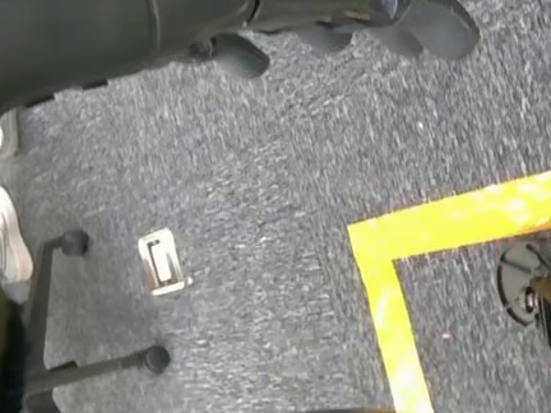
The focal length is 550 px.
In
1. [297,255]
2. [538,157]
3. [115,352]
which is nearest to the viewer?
[538,157]

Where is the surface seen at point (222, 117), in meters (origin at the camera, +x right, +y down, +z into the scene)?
(-0.065, -0.113, 0.708)

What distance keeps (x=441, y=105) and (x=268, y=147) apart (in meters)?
0.23

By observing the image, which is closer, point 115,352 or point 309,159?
point 309,159

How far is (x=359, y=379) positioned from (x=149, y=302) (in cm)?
39.2

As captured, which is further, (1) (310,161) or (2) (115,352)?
(2) (115,352)

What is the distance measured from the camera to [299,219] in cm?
66.6

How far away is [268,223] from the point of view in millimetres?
701

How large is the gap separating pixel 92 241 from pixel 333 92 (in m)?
0.56

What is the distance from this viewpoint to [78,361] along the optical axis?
3.659 feet

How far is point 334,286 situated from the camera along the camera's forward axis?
654mm

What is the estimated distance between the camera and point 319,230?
0.65m

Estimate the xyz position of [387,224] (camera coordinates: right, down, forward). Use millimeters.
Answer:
(121, 20, 587)

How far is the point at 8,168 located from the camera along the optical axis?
43.89 inches

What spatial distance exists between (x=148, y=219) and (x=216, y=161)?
0.18 metres

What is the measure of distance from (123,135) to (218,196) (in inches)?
8.12

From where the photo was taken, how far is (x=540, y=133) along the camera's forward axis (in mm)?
461

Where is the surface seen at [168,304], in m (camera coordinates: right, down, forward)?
(-0.161, 0.150, 0.878)

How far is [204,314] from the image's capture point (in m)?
0.83

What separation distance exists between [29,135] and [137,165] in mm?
305

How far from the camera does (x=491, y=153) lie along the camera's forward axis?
0.49m

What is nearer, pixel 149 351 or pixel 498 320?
pixel 498 320

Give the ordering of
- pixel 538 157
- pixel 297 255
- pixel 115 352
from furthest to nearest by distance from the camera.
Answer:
pixel 115 352 > pixel 297 255 > pixel 538 157
